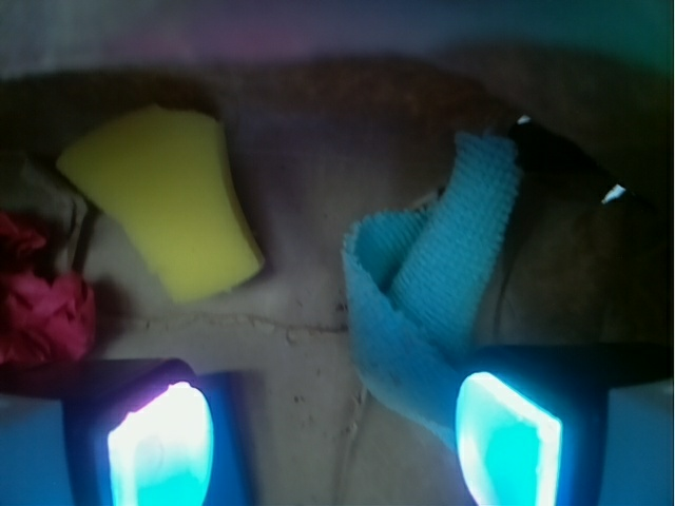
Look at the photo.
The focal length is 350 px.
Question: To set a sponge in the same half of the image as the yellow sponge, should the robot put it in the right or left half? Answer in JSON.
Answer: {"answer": "left"}

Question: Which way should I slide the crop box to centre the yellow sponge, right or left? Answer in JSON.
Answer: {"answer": "left"}

